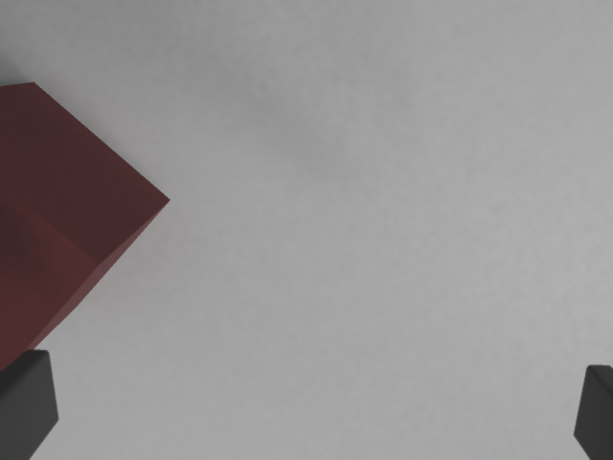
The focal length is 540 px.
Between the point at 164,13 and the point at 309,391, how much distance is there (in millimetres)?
150

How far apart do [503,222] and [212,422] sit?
0.142m

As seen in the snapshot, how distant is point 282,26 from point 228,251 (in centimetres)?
8.1

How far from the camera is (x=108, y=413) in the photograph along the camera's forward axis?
23.0 centimetres

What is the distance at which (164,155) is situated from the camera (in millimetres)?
191

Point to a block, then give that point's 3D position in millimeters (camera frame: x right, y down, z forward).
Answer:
(58, 215), at (-65, -4, 142)

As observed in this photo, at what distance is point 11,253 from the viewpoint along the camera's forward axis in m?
0.140

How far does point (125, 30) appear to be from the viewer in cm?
17.8

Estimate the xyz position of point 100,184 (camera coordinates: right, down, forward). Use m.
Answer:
(-0.064, -0.014, 0.168)

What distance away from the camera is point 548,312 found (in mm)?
201

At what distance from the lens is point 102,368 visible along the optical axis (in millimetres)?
222

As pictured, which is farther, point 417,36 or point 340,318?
point 340,318

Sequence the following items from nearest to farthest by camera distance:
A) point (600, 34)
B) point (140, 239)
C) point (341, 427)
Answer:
point (600, 34)
point (140, 239)
point (341, 427)

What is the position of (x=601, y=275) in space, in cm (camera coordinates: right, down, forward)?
(10.6, 1.6, 19.5)

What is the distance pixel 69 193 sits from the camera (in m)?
0.152

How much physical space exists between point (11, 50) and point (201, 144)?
0.071m

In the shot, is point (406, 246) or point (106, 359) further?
point (106, 359)

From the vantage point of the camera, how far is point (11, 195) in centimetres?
13.4
